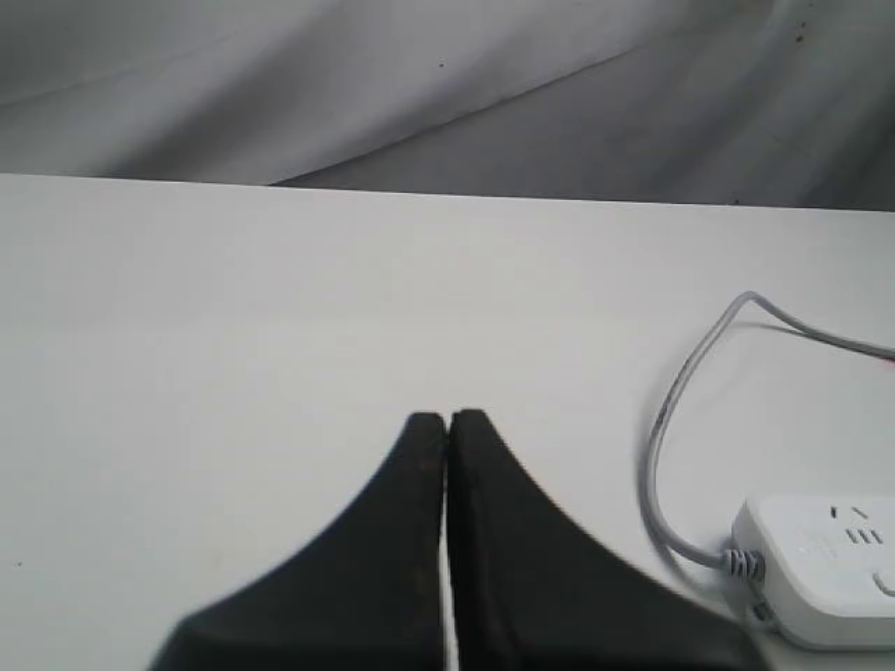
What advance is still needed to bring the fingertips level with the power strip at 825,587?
5.2 inches.
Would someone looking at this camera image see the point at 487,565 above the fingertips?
Nope.
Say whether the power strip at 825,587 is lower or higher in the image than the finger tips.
Lower.
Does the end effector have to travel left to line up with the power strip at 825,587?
Nope.
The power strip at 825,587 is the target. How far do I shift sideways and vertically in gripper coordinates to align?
6.2 inches right and 5.6 inches down.
